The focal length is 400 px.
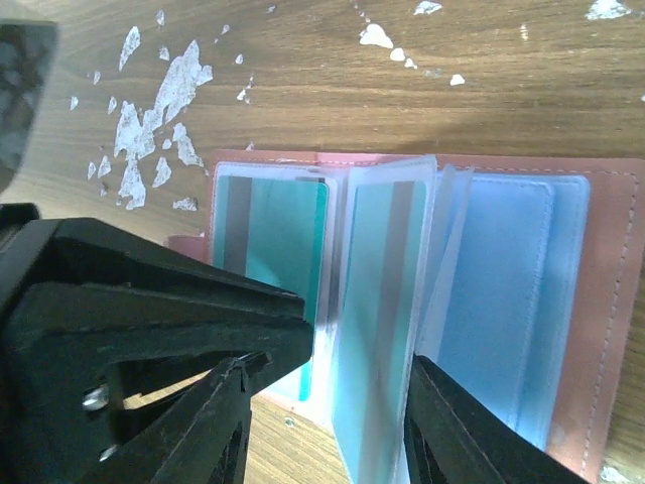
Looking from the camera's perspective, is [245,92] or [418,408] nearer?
[418,408]

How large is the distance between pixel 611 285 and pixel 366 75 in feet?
0.327

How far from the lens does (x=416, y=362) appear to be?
0.088m

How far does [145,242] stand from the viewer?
0.416ft

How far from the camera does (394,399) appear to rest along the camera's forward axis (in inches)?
3.70

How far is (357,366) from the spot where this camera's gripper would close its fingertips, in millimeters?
19

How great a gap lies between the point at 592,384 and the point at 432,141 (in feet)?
0.271

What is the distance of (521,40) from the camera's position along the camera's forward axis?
11.1cm

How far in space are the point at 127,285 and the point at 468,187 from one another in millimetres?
106

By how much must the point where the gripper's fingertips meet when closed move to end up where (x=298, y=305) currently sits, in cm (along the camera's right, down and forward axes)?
(-0.9, -1.1, 4.5)

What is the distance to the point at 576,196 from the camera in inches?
3.95

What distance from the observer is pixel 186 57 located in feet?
0.641

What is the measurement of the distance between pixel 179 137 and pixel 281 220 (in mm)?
87

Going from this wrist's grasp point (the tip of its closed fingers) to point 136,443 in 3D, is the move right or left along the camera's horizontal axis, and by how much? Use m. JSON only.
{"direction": "left", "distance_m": 0.028}

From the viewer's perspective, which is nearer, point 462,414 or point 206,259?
point 462,414

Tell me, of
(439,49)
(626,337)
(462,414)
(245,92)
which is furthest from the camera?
(245,92)

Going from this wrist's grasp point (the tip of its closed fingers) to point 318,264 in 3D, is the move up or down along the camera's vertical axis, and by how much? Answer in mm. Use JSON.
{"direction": "up", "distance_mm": 25}

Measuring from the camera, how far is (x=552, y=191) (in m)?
0.103

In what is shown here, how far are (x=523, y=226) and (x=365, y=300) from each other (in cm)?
4.7

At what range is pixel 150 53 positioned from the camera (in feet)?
0.697

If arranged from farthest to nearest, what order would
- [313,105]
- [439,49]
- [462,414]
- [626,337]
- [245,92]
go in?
[245,92] → [313,105] → [439,49] → [626,337] → [462,414]

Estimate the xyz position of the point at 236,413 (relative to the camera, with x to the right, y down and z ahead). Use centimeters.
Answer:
(-2.0, 3.8, 8.9)

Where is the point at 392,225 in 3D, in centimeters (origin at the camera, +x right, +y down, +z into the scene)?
(1.8, -0.5, 10.3)

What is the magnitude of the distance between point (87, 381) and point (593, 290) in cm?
12.8

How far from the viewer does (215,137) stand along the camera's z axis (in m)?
0.186

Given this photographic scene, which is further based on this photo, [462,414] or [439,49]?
[439,49]

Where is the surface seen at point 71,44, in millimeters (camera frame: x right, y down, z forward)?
(-172, -135, 264)
